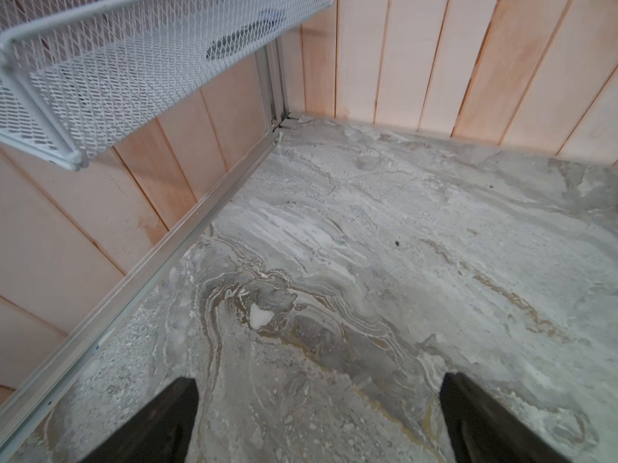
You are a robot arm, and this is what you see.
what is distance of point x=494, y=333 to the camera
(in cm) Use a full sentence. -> From where the picture was taken, point x=494, y=333 is about 19cm away.
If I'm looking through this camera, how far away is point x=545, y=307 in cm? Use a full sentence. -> From the lens, point x=545, y=307 is about 19cm away.
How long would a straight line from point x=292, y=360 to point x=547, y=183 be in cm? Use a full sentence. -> Taking depth into account, point x=292, y=360 and point x=547, y=183 are 32cm apart.
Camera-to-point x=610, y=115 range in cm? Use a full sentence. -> From where the picture was taken, point x=610, y=115 is about 29cm away.
